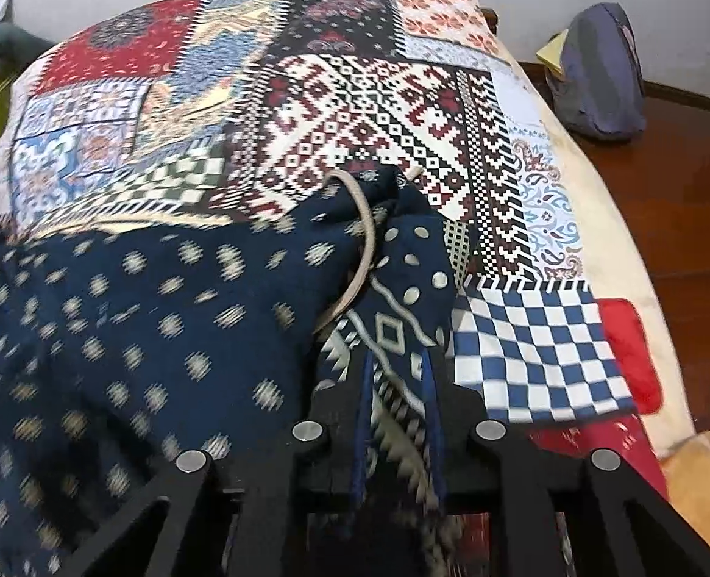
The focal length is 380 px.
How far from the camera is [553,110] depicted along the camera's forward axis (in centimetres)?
97.8

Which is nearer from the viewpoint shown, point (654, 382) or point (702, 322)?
point (654, 382)

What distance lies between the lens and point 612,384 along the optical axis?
0.605ft

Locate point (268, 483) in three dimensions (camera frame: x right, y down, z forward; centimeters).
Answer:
(-1.7, 3.8, 6.5)

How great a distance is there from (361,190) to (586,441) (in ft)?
0.608

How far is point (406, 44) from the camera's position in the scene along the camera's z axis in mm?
306

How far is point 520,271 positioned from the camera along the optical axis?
0.241 m

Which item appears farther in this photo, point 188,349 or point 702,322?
point 702,322

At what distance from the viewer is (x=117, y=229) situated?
0.709 feet

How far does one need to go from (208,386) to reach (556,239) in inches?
9.64

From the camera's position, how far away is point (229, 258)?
0.600ft

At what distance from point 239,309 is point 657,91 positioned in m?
1.756

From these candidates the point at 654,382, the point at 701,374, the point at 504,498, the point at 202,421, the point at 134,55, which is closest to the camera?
the point at 504,498

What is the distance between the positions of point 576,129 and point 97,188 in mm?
1171

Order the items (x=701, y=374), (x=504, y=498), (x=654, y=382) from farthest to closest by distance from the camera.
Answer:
(x=701, y=374) > (x=654, y=382) > (x=504, y=498)

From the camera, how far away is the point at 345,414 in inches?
3.49

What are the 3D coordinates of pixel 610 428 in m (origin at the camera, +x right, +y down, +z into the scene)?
(0.140, 0.082, 0.165)

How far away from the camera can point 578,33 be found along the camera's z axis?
32.05 inches

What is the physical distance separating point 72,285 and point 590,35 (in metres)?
1.319

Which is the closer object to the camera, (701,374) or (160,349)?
(160,349)

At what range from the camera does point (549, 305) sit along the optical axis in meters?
0.226

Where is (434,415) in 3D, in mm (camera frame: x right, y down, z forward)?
(19, 32, 88)

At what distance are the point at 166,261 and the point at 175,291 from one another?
0.064 ft
